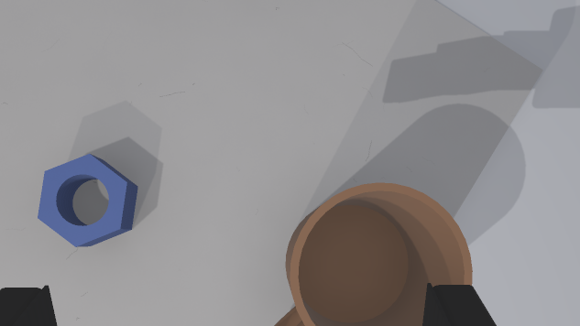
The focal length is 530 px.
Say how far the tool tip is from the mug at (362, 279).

about 169 mm

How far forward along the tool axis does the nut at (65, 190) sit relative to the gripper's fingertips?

about 153 mm

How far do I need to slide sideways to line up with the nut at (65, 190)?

left: 99 mm

